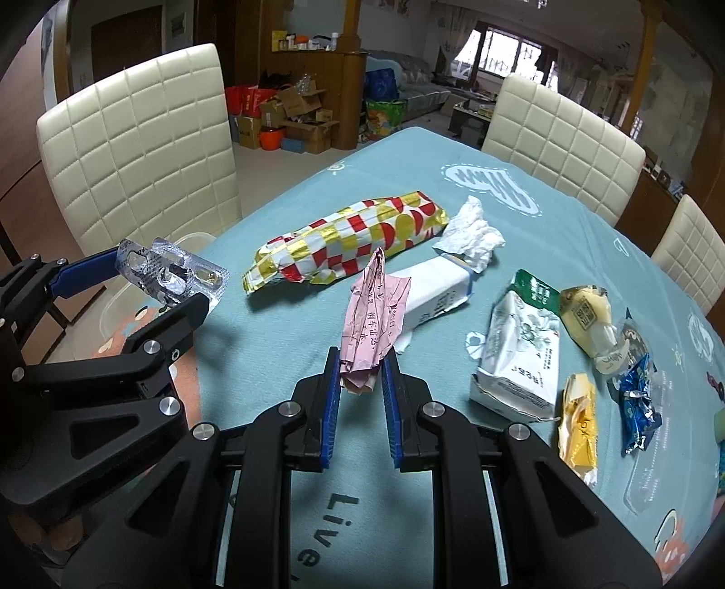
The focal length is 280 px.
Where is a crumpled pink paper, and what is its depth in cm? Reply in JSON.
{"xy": [376, 312], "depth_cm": 12.4}
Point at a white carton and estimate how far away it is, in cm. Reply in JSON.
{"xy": [435, 299], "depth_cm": 18.8}
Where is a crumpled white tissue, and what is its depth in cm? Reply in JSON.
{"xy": [471, 236], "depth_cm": 23.9}
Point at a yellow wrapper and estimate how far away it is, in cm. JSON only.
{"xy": [577, 422], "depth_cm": 13.9}
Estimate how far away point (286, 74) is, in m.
1.78
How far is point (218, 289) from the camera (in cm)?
13.5
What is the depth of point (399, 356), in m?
0.18
